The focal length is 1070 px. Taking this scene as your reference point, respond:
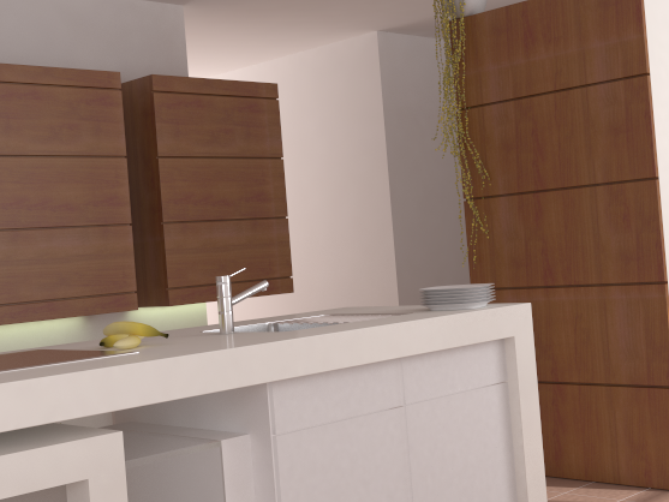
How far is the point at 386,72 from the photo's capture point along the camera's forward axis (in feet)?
24.2

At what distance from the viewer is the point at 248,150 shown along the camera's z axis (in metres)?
5.88

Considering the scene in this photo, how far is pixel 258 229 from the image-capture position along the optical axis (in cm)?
591

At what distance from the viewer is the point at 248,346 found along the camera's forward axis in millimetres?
2651

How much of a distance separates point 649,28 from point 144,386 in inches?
106

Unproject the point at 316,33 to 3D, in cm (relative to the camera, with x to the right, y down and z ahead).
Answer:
(-12, -147, 720)

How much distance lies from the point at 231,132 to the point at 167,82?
489 mm

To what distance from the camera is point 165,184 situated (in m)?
5.44

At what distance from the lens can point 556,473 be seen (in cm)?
455

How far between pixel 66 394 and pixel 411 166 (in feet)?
17.8

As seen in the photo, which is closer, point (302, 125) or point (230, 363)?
point (230, 363)

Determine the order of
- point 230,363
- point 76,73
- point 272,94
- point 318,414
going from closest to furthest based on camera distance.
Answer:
point 230,363
point 318,414
point 76,73
point 272,94

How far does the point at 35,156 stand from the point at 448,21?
200 centimetres

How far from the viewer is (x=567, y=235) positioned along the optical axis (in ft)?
14.6

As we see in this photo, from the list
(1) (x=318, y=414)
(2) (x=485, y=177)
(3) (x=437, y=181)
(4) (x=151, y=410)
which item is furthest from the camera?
(3) (x=437, y=181)

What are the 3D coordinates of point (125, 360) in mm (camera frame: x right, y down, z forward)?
(-489, 258, 2468)

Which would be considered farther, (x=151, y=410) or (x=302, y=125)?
(x=302, y=125)

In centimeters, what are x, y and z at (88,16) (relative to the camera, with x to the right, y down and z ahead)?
(-131, -125, 559)

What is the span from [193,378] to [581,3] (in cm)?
260

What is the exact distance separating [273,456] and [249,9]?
408 centimetres

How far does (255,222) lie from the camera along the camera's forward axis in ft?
19.3

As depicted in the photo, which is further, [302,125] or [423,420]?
[302,125]

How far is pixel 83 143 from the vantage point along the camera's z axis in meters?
5.09
